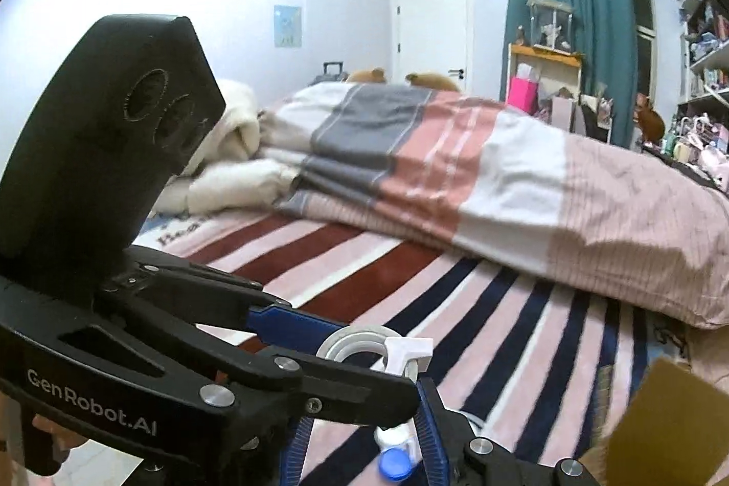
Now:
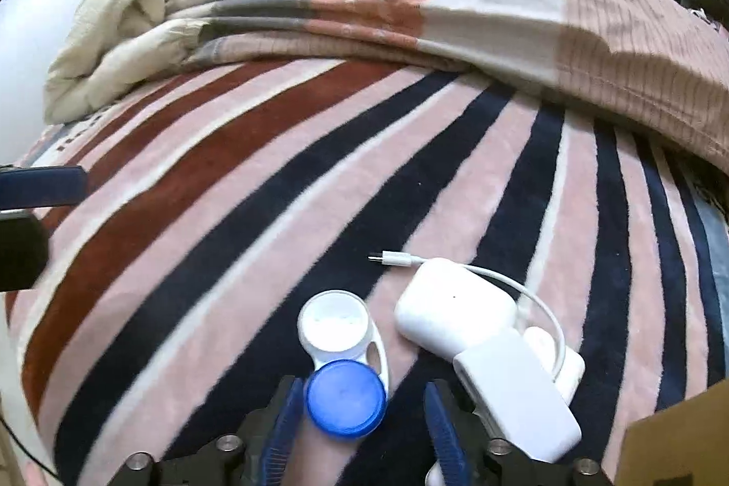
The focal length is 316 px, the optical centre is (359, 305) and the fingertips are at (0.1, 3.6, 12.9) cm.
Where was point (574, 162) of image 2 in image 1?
[543, 338]
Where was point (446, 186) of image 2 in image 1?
[454, 365]
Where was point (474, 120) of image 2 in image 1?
[481, 309]
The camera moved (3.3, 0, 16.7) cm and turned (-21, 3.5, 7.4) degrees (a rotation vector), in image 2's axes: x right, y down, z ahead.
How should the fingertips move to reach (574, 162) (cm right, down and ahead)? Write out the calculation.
Same point in image 1: (543, 338)
Lens distortion: too large to triangulate
Depth by eye ≈ 20.7 cm
Right of the camera ≈ 18.8 cm
Down from the camera ≈ -12.5 cm
From the fingertips = (right, down, depth) − fingertips = (18.8, -12.5, 20.7) − (0.1, 3.6, 12.9) = (18.7, -16.1, 7.8) cm
Would closing now pinch that exact spot? no
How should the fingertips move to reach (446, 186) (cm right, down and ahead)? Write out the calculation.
Same point in image 1: (454, 365)
Lens distortion: too large to triangulate
Depth by eye ≈ 18.2 cm
Right of the camera ≈ 5.4 cm
Down from the camera ≈ -7.4 cm
From the fingertips = (right, down, depth) − fingertips = (5.4, -7.4, 18.2) − (0.1, 3.6, 12.9) = (5.3, -11.0, 5.3) cm
Would closing now pinch that exact spot? no
